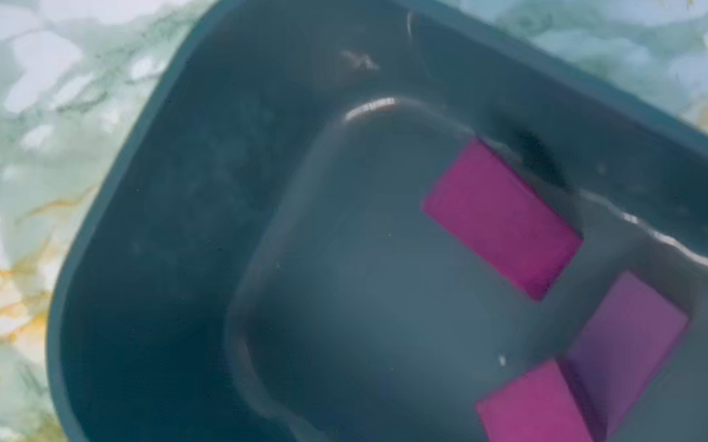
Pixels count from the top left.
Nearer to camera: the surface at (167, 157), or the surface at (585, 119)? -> The surface at (585, 119).
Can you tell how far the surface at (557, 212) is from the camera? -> Roughly 20.7 cm.
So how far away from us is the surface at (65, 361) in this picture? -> Roughly 21.3 cm.
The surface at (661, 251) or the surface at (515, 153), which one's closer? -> The surface at (661, 251).
